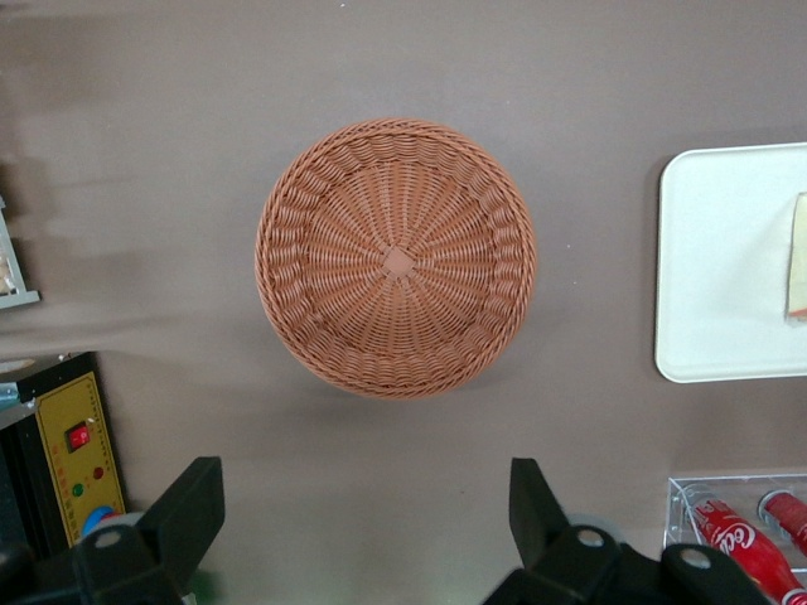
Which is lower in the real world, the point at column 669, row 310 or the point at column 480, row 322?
the point at column 669, row 310
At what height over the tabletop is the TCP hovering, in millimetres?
roughly 412 mm
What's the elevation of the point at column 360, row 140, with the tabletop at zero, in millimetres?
roughly 46 mm
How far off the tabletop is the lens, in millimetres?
roughly 562 mm
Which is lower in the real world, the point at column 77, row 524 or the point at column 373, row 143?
the point at column 373, row 143
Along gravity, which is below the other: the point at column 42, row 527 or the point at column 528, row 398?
the point at column 528, row 398
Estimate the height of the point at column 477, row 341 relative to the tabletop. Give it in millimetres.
roughly 37 mm
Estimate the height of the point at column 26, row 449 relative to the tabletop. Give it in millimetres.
roughly 124 mm
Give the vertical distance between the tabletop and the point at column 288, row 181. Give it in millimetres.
roughly 53 mm
